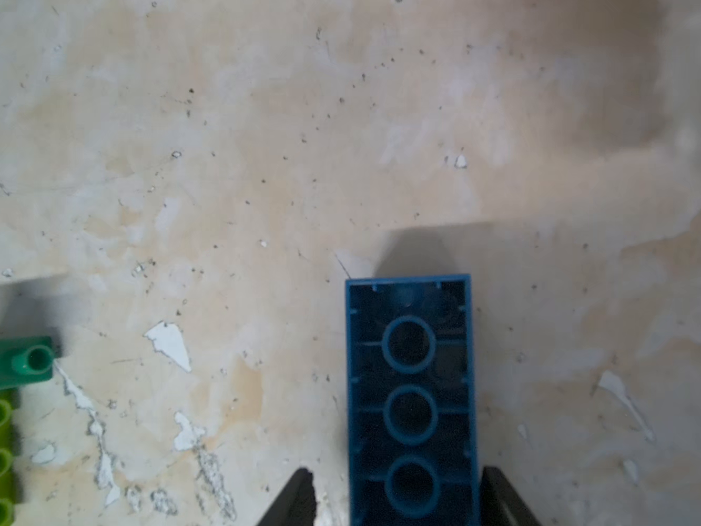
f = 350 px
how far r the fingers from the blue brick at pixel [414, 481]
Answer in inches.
0.3 in
